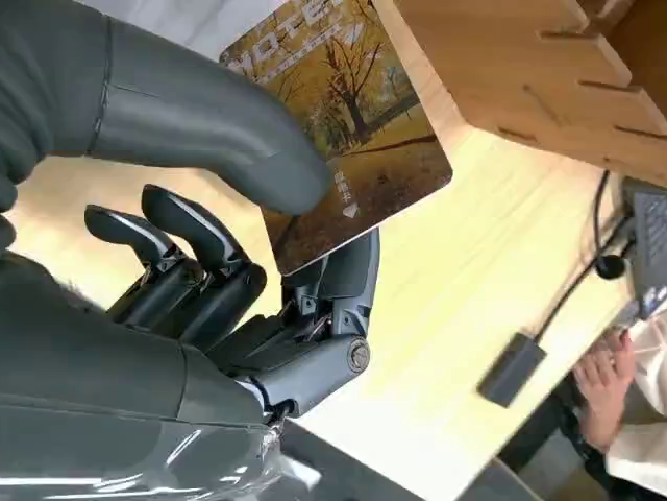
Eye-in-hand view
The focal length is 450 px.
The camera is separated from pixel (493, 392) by 42.8 cm.
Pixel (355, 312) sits 13.5 cm from the camera.
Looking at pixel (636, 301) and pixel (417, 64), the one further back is pixel (636, 301).
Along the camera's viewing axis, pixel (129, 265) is 22.9 cm out.
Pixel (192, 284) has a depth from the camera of 15.5 cm.
